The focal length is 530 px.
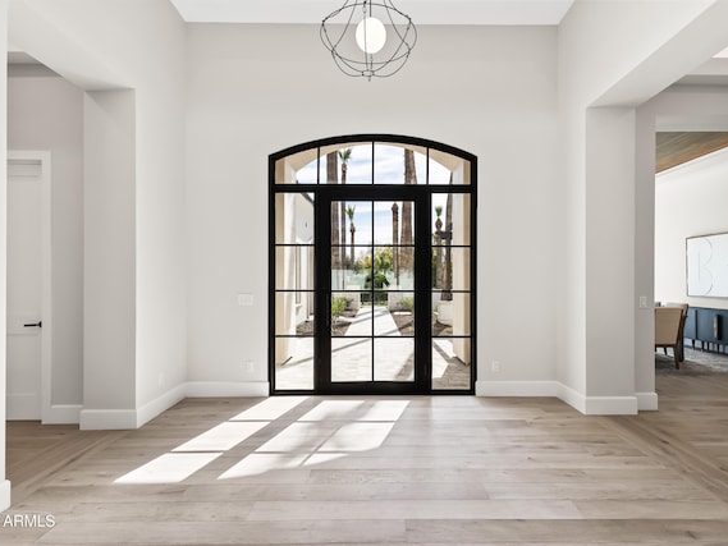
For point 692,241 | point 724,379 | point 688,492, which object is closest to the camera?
point 688,492

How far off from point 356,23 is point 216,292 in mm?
3037

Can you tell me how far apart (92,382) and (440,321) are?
10.5 feet

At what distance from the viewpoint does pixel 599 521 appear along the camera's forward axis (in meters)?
2.60

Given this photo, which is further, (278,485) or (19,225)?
(19,225)

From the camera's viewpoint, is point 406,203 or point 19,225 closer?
point 19,225

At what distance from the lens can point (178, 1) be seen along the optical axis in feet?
16.3

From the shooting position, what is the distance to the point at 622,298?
4632mm

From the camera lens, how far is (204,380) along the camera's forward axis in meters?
5.32

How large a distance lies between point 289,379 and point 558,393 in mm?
2695

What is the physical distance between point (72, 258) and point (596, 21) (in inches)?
188

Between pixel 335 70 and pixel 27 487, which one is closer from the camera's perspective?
pixel 27 487

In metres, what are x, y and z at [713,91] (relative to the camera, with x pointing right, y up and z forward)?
(3.37, 1.75, 5.05)

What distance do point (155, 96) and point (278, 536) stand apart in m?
3.76

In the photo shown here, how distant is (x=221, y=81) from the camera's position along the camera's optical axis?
17.5 ft

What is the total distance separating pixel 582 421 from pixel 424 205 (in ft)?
8.19

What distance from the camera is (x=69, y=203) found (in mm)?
4407

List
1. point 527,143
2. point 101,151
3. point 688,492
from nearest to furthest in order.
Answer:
point 688,492 → point 101,151 → point 527,143

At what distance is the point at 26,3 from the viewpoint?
2911 millimetres

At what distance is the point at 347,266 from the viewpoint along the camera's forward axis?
541cm

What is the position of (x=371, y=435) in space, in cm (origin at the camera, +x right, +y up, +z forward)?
(6, -124, 403)

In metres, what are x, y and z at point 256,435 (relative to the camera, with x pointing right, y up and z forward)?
(-0.82, -1.24, 4.05)

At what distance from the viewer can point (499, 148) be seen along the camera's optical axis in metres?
5.31
